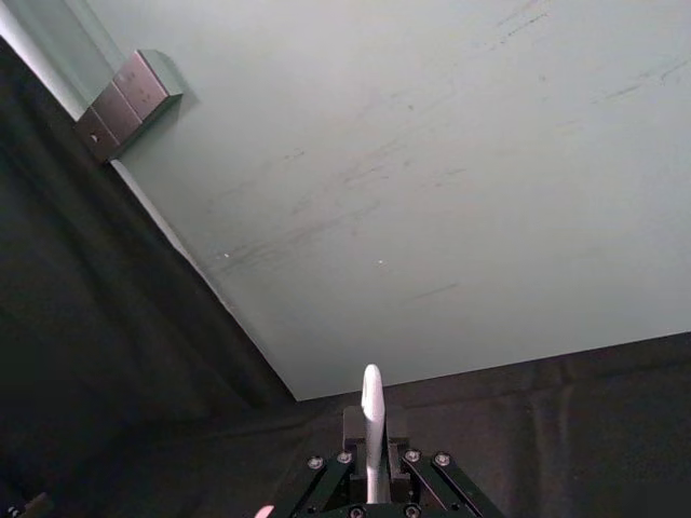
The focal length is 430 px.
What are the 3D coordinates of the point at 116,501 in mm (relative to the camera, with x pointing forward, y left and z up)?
(621, 337, -356)

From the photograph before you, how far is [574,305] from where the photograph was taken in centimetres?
69.7

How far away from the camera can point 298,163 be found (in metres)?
0.75

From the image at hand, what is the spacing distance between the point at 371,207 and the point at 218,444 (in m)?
0.44

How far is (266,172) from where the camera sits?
0.78 meters

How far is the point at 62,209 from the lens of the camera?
2.806 feet

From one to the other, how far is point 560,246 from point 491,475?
43.7cm

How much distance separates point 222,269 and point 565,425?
776 mm

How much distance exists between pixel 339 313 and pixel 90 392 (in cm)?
53.3

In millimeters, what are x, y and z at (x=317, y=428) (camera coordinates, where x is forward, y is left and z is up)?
(498, 32, -199)

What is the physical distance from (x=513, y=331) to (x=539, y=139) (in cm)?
34.3

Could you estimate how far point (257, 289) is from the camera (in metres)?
0.94

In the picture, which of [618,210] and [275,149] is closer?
[618,210]

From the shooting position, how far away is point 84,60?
805 mm

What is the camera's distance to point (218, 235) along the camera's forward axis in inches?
35.75

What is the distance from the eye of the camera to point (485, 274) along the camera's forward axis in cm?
72.5

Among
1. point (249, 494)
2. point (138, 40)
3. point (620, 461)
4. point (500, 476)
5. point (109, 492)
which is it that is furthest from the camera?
point (138, 40)

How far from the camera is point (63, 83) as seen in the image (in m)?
0.84

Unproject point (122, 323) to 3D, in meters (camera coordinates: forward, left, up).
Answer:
(0.904, 0.475, -0.136)

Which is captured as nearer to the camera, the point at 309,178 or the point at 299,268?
the point at 309,178

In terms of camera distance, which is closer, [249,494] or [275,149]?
[249,494]

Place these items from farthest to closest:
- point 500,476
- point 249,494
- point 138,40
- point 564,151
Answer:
point 138,40
point 564,151
point 249,494
point 500,476

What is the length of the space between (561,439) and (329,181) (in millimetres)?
540
